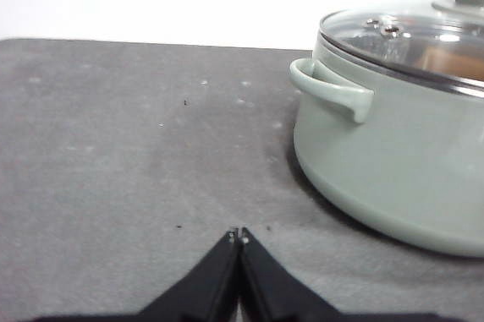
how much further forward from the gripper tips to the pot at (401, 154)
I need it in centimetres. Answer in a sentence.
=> To be level with the pot at (401, 154), the gripper must still advance 13.0 cm.
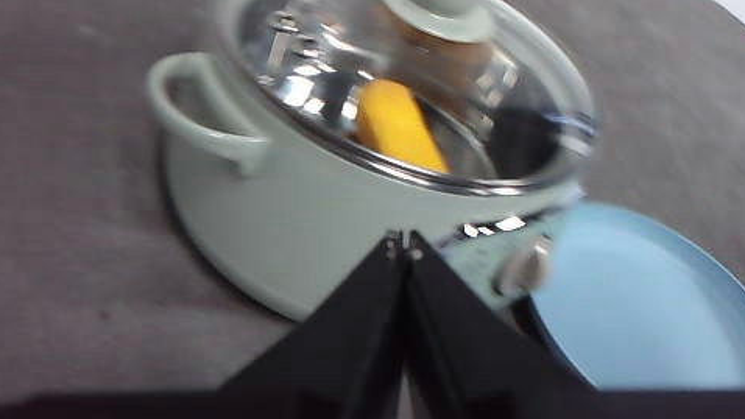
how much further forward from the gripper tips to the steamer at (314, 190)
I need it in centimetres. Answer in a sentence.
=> To be level with the steamer at (314, 190), the gripper must still advance 18.3 cm.
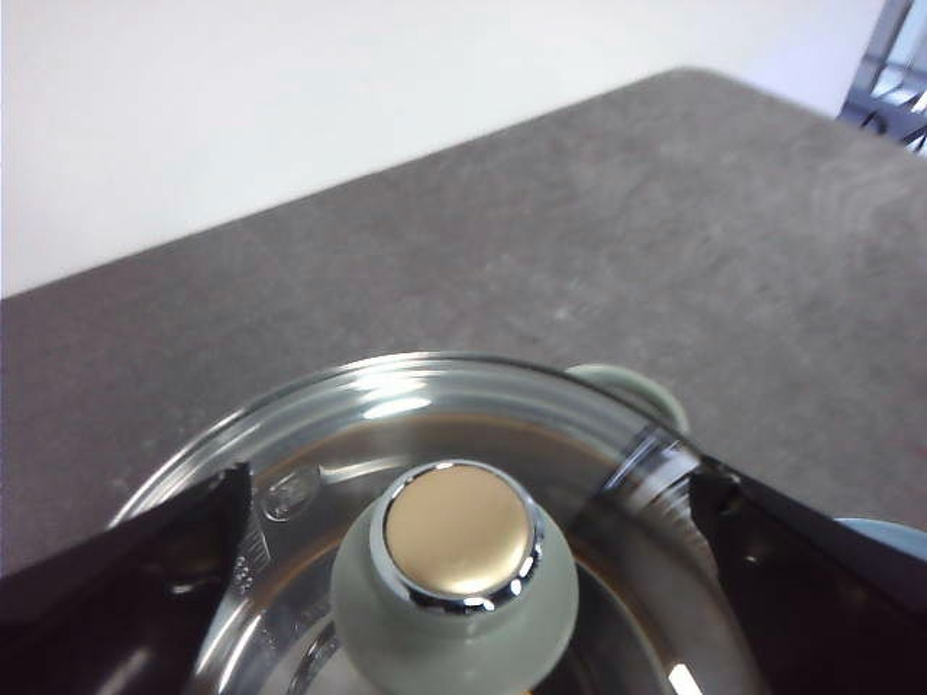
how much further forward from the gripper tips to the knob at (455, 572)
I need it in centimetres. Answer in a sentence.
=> To be level with the knob at (455, 572), the gripper must still advance 2.8 cm.
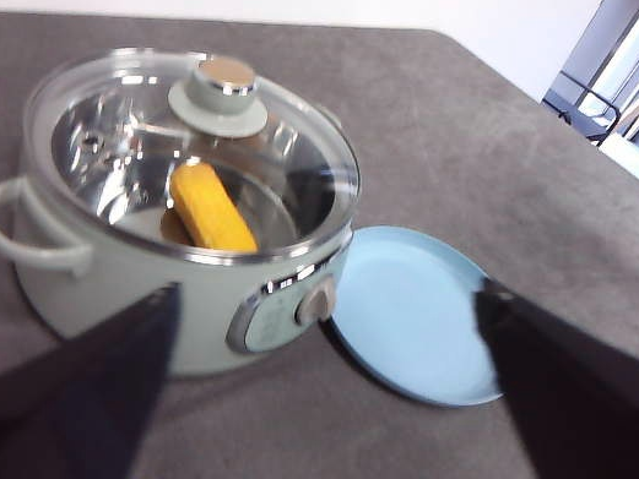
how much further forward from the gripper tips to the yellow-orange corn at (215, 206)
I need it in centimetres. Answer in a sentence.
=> To be level with the yellow-orange corn at (215, 206), the gripper must still advance 30.0 cm.
